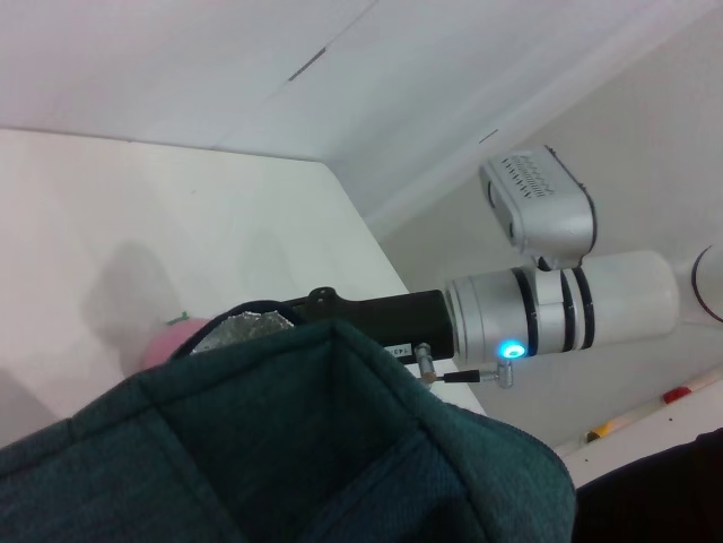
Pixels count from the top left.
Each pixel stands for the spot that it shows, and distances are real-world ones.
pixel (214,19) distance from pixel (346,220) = 40.2 cm
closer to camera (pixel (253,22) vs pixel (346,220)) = Pixel (253,22)
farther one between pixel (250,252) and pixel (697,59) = Pixel (697,59)
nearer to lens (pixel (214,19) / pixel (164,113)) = Pixel (214,19)
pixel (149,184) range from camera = 53.5 cm
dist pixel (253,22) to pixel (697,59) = 108.0 cm
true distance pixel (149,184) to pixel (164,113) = 5.6 cm
